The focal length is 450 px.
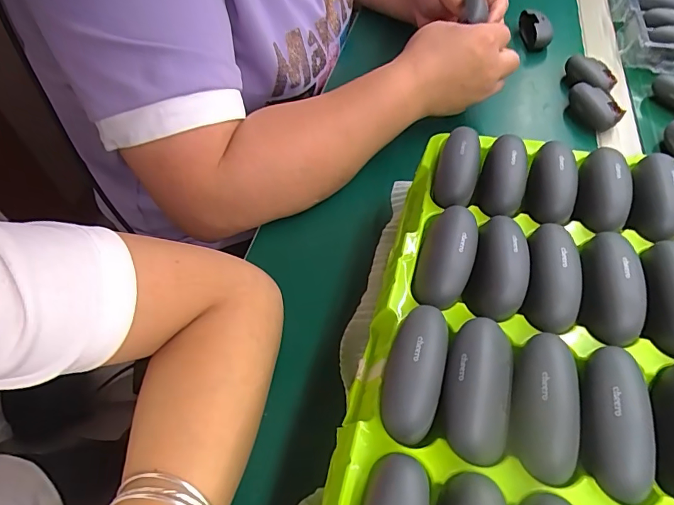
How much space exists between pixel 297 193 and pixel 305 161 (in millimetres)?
29

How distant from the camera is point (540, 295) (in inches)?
9.38

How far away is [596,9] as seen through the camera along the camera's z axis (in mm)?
566

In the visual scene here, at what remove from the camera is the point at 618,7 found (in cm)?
56.5

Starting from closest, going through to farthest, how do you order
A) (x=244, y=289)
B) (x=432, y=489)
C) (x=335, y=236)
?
(x=432, y=489)
(x=244, y=289)
(x=335, y=236)

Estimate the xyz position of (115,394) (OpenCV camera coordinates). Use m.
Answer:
(-0.415, 0.267, 0.843)

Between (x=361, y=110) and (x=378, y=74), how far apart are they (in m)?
0.036

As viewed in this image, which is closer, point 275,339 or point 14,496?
point 275,339

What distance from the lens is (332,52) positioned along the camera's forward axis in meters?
0.538

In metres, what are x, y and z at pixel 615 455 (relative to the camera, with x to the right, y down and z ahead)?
(0.117, 0.085, 0.188)

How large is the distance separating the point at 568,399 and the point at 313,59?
0.419 m

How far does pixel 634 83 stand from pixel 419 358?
50.3 cm

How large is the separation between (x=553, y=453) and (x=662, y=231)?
0.518ft

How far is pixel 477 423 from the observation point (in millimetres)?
200

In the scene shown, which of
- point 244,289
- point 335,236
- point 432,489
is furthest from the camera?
point 335,236

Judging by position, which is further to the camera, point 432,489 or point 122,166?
point 122,166

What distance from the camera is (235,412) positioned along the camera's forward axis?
258 millimetres

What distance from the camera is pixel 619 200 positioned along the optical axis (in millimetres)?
271

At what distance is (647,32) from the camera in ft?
1.646

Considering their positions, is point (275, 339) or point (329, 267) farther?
point (329, 267)

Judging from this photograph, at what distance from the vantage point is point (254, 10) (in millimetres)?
410

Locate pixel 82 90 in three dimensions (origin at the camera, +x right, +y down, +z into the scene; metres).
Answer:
(-0.196, -0.125, 0.347)

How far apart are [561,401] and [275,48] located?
390 mm
